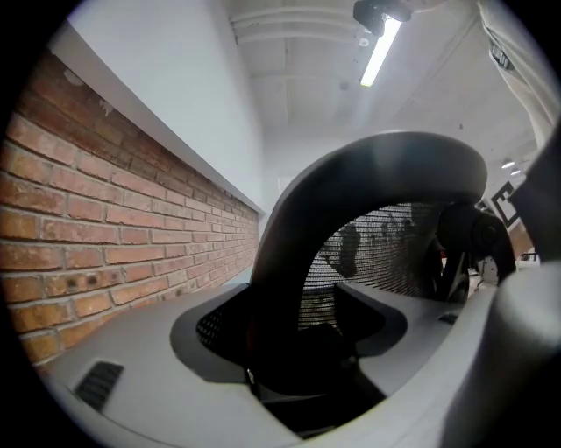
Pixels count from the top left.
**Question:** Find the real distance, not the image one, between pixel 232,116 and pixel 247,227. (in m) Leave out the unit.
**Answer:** 1.06

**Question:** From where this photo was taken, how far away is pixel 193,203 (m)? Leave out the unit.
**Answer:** 0.60

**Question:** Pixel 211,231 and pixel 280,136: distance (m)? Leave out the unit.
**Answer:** 2.12

